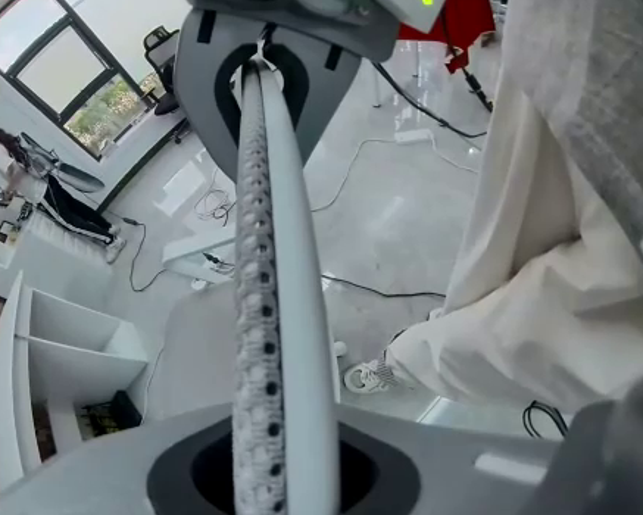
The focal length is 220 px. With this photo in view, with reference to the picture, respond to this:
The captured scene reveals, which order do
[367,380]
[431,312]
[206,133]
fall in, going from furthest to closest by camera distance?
[431,312] → [367,380] → [206,133]

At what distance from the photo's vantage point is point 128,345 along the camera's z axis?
900 mm

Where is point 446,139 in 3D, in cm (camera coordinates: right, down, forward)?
(78.0, -72.9, 126.9)

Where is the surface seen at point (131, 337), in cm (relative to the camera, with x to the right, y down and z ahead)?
(-109.9, 45.3, 94.8)

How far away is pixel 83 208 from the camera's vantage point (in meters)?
1.276

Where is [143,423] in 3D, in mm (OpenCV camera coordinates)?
(-909, 870, 734)

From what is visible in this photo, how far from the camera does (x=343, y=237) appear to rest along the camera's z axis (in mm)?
1061

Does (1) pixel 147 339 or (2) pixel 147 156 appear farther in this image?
(2) pixel 147 156

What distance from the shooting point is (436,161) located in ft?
3.919

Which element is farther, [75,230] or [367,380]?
[75,230]

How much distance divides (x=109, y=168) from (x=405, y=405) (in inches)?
123.74

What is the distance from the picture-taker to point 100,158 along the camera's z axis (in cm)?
170.3

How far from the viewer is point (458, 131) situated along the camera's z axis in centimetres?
128.7

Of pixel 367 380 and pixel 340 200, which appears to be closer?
pixel 367 380

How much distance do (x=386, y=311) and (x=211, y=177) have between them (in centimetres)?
150.9

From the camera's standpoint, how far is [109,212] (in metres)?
1.739

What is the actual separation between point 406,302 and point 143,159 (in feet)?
9.339

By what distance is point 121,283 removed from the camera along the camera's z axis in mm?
1222

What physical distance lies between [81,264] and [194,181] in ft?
3.563

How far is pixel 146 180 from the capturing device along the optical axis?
181.0cm

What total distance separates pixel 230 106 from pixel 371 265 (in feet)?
2.982

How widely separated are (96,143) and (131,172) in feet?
2.050

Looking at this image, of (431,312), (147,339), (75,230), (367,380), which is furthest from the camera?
(75,230)
